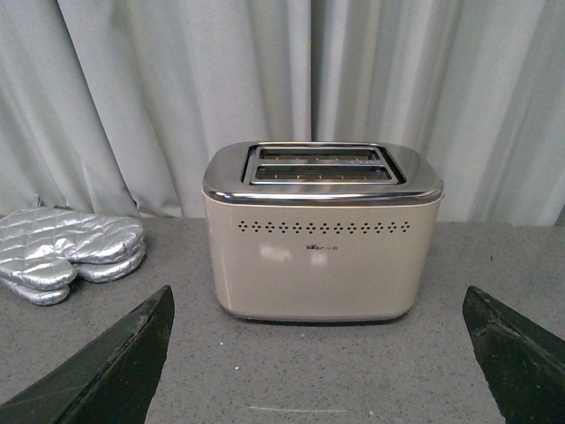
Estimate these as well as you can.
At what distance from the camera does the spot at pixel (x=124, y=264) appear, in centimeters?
roughly 49.5 cm

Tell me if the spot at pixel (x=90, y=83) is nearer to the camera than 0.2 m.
no

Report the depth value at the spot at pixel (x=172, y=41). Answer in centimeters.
roughly 51.4 cm

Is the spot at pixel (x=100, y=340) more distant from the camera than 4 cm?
yes

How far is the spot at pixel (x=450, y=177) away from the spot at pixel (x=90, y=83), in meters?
roughly 0.593 m

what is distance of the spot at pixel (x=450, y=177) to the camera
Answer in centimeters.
roughly 61.1 cm

